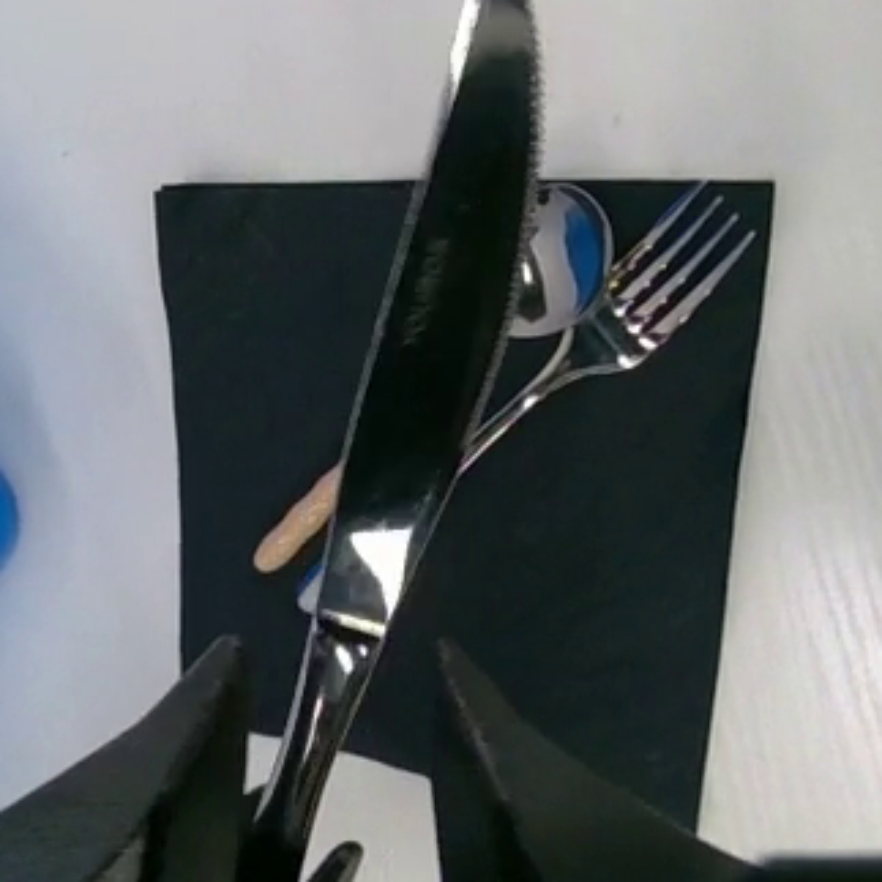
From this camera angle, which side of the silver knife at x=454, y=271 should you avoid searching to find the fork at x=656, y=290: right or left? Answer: left
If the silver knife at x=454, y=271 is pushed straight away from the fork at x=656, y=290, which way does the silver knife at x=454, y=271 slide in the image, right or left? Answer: left
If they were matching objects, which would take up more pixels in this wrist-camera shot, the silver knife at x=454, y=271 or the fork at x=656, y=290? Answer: the silver knife
